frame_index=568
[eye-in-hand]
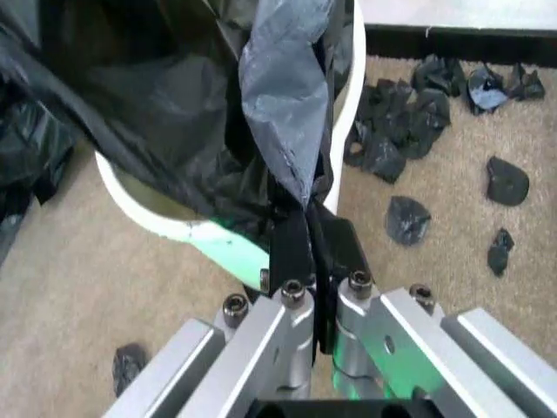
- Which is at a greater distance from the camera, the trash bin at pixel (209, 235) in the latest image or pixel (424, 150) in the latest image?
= pixel (424, 150) in the latest image
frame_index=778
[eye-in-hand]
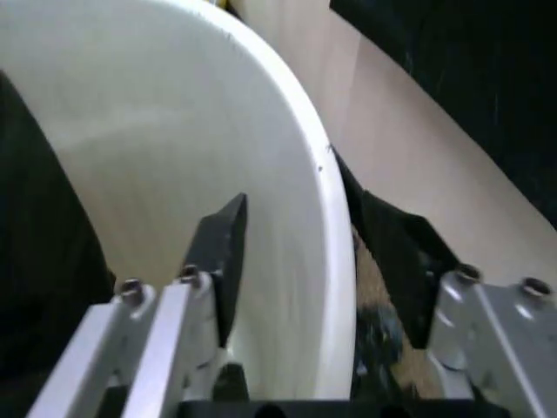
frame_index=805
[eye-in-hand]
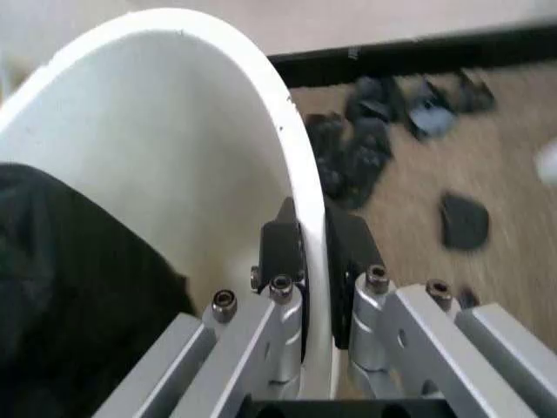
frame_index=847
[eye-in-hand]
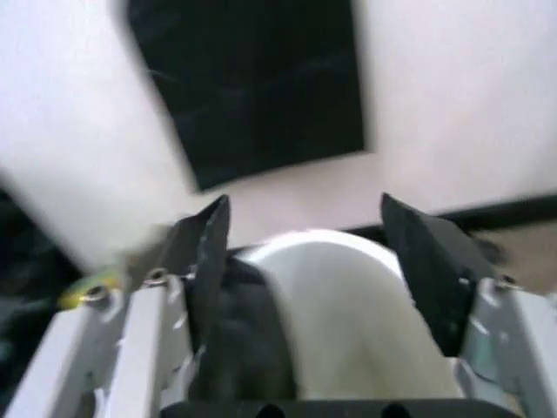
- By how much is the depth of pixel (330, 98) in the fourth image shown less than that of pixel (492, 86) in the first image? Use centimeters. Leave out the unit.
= 7
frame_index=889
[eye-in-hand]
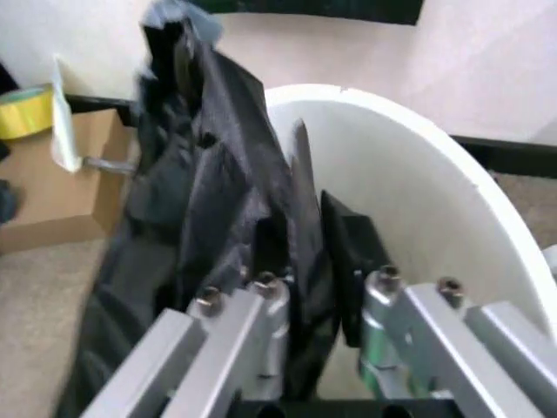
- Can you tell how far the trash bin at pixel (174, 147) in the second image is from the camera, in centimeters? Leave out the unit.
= 19
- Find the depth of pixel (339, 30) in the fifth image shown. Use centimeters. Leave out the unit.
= 39
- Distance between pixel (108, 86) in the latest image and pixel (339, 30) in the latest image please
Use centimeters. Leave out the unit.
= 44
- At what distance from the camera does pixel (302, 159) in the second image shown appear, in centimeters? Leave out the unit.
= 12
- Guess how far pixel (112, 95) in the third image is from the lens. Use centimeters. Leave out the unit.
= 19
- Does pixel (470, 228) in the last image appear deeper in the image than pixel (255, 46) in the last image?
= no
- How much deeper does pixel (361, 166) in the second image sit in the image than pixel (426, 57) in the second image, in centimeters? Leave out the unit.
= 15
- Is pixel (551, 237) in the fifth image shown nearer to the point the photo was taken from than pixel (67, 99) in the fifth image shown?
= yes
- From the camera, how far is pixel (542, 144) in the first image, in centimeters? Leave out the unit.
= 44
